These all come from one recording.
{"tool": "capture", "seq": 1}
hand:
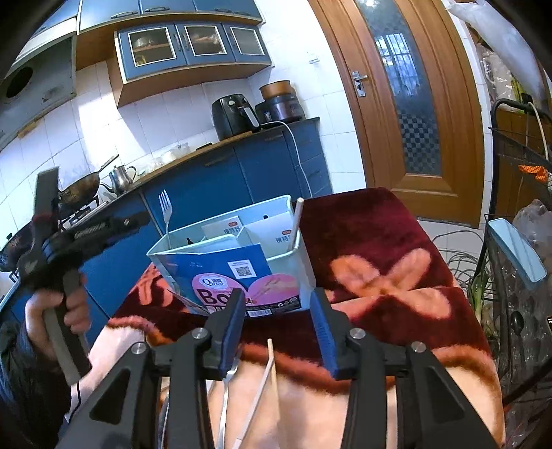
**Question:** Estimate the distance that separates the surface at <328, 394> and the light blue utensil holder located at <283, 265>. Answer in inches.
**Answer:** 4.9 inches

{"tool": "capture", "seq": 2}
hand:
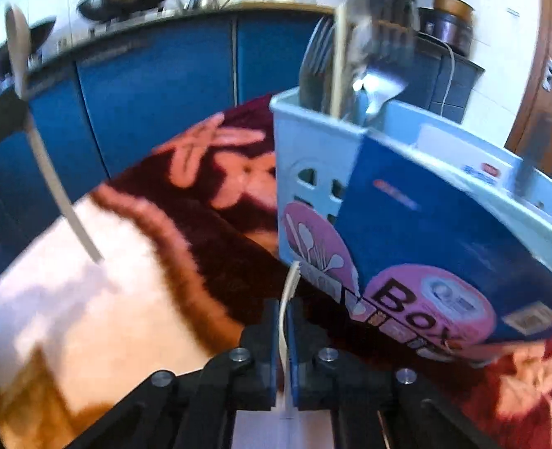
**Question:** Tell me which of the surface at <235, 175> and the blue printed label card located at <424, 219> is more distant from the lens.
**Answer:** the surface at <235, 175>

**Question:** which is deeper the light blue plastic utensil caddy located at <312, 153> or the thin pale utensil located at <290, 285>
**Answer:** the thin pale utensil

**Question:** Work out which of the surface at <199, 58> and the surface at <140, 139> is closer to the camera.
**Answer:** the surface at <199, 58>

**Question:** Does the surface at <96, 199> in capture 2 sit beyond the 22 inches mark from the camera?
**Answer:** no

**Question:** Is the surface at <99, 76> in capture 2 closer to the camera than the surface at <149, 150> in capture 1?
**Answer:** yes

